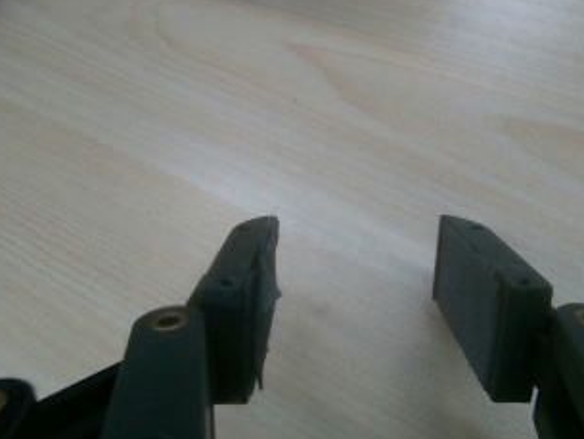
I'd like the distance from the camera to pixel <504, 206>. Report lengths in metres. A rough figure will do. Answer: 0.12 metres.
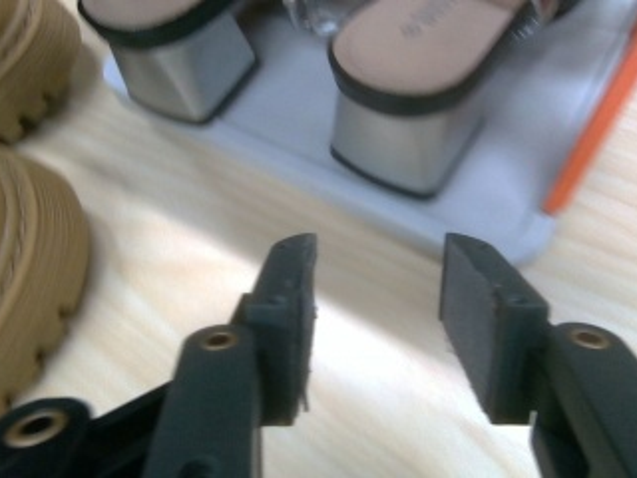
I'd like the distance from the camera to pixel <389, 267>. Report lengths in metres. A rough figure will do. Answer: 0.18 metres.
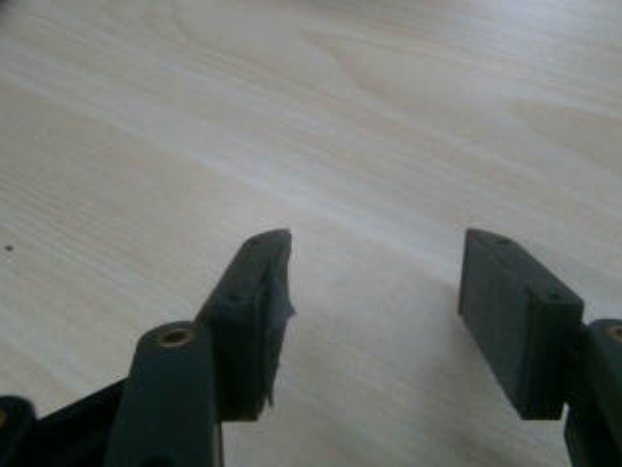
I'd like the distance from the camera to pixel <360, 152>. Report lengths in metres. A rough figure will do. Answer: 0.15 metres.
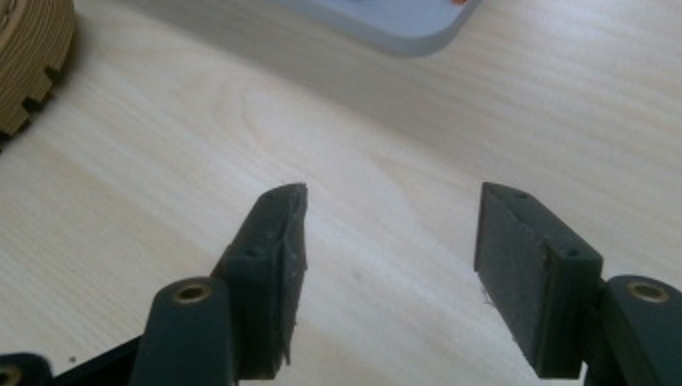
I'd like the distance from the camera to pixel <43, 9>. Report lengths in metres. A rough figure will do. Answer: 0.20 metres.
